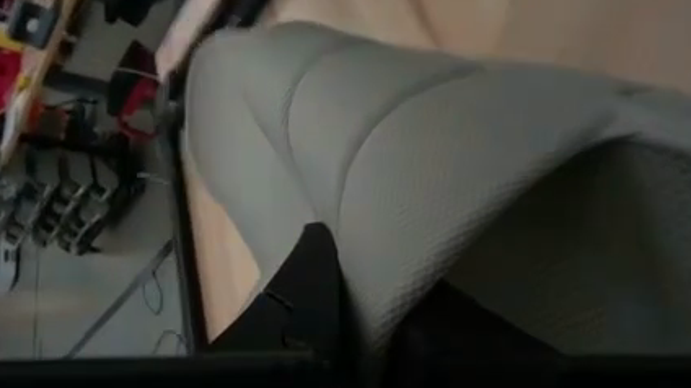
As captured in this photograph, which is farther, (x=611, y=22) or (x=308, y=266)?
(x=611, y=22)

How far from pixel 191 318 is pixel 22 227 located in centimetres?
317.9

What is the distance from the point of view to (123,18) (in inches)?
99.41

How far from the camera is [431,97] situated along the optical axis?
3.76 inches

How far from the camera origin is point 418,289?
7.4cm

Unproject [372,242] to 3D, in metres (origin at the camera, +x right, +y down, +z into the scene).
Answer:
(0.004, 0.007, 0.083)

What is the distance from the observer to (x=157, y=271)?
2895 mm

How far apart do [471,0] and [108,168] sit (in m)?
3.161

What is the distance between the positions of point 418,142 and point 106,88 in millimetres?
3141

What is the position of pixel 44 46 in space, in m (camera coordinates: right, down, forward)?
(-1.212, -0.593, 1.985)

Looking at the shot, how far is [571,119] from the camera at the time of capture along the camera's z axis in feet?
0.274

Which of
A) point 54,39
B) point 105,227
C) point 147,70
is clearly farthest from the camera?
point 105,227

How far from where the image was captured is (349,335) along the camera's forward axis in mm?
79

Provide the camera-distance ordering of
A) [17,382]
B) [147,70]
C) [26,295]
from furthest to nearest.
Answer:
1. [26,295]
2. [147,70]
3. [17,382]

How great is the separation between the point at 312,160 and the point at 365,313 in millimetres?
44

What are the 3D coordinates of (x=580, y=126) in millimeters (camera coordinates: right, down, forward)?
(35, -10, 82)

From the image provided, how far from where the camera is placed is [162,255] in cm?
287.4

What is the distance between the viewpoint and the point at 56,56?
2.046 m

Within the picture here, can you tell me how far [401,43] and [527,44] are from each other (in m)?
0.150

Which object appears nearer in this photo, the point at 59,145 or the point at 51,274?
the point at 59,145

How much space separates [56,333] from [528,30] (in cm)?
466.8

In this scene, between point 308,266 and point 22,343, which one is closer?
point 308,266

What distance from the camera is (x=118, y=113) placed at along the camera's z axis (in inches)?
110.14
